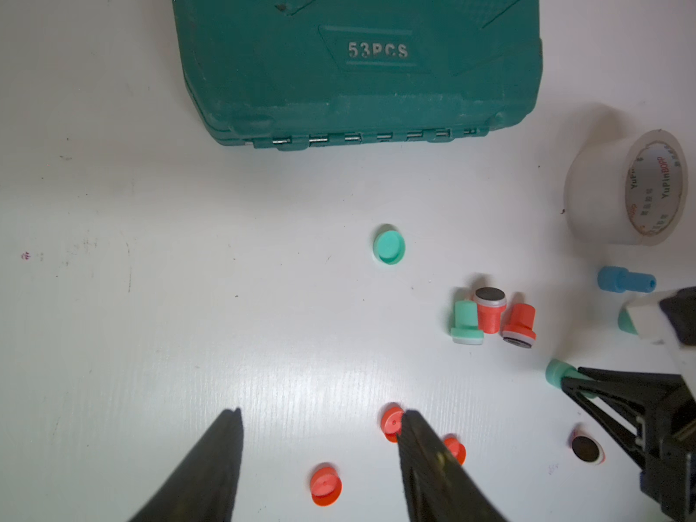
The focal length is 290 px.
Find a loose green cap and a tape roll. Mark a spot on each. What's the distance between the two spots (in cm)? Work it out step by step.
Loose green cap: at (388, 246), depth ≈ 24.3 cm
Tape roll: at (624, 189), depth ≈ 25.5 cm
Difference across the image ≈ 21.6 cm
Depth difference = 25.5 − 24.3 = 1.2 cm
Total distance = √(difference across the image² + depth difference²) = √(21.6² + 1.2²) = 21.6 cm
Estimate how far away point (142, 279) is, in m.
0.197
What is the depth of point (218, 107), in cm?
15.5
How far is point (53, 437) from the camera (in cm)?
19.0
